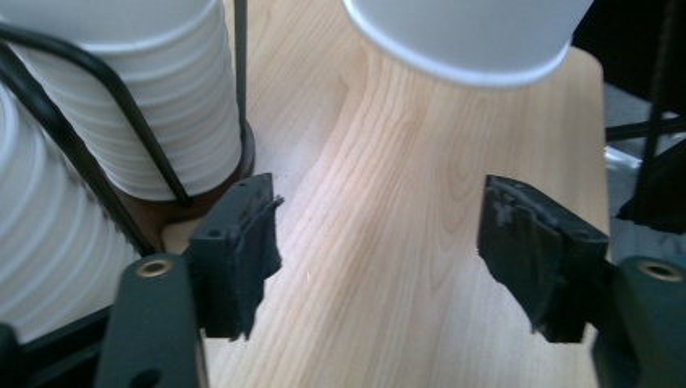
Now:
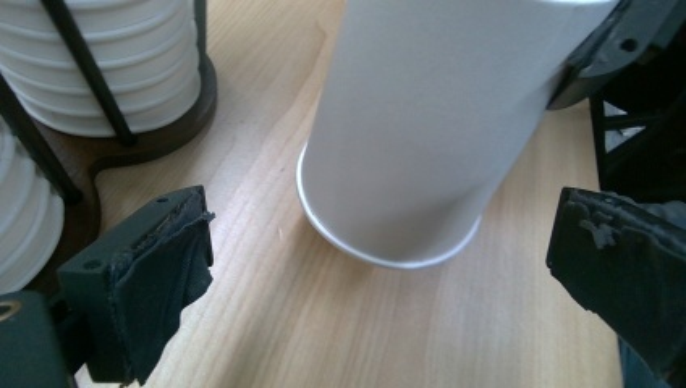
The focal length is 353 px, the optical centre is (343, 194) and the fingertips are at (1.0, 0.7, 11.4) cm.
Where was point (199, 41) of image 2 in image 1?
[240, 116]
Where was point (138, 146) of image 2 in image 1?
[193, 206]
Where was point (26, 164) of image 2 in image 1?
[109, 224]
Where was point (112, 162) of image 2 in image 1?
[174, 219]
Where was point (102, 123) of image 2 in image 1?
[167, 192]
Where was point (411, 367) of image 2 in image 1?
out of view
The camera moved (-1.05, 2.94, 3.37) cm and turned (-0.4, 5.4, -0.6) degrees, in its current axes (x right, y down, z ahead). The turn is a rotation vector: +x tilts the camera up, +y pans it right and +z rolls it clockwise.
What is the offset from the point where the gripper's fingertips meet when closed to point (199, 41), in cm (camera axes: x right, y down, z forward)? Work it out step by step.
Match in image 1: (240, 116)
Lens distortion: small
Without the rotation = (240, 116) rotated by (0.4, -5.4, 0.6) degrees = (203, 110)
Parallax in y = 110 - 41 = 69 px
Pixels from centre = 110 - 194 = -84 px
Depth = (focal length × move down - pixels from centre × move ahead) / parallax = (353 × 2.94 - (-84) × 3.37) / 69 = (1037.82 - (-283.08)) / 69 = 1320.9 / 69 = 19.1 cm
Right of the camera = (x - centre x) × depth / focal length = (199 - 343) × 19.1 / 353 = -7.8 cm
Down from the camera = (y - centre y) × depth / focal length = (41 - 194) × 19.1 / 353 = -8.3 cm
Offset = (right, down, depth) - fingertips = (-7.8, -8.3, 19.1) - (1.0, 0.7, 11.4) = (-8.8, -9.0, 7.7) cm
Between the fingers? no
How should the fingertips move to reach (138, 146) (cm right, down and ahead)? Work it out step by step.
Match in image 1: (193, 206)
Lens distortion: small
Without the rotation = (193, 206) rotated by (0.4, -5.4, 0.6) degrees = (152, 202)
Parallax in y = 202 - 146 = 56 px
Pixels from centre = 202 - 194 = 8 px
Depth = (focal length × move down - pixels from centre × move ahead) / parallax = (353 × 2.94 - 8 × 3.37) / 56 = (1037.82 - 26.96) / 56 = 1010.86 / 56 = 18.1 cm
Right of the camera ≈ -10.7 cm
Down from the camera ≈ -2.5 cm
Offset = (right, down, depth) - fingertips = (-10.7, -2.5, 18.1) - (1.0, 0.7, 11.4) = (-11.7, -3.2, 6.7) cm
Between the fingers? no
